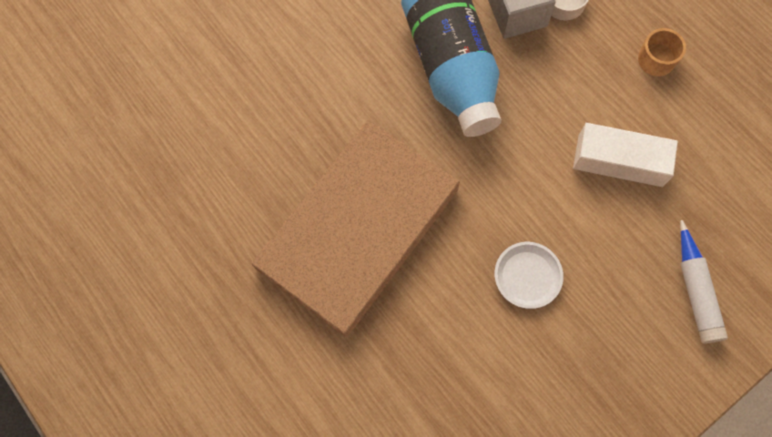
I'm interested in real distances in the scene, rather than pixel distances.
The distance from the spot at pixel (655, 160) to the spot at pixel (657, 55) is 10 centimetres.
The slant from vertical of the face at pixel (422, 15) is 48°.
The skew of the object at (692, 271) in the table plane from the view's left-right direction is 82°.
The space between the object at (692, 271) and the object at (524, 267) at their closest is 9 centimetres.
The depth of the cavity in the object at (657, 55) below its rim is 2 centimetres.
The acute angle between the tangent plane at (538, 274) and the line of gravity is 90°.
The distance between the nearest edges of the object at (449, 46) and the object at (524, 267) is 9 centimetres.
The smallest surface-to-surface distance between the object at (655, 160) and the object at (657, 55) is 6 centimetres.
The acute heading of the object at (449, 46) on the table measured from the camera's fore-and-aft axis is 12°.
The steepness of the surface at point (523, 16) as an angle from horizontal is 90°.
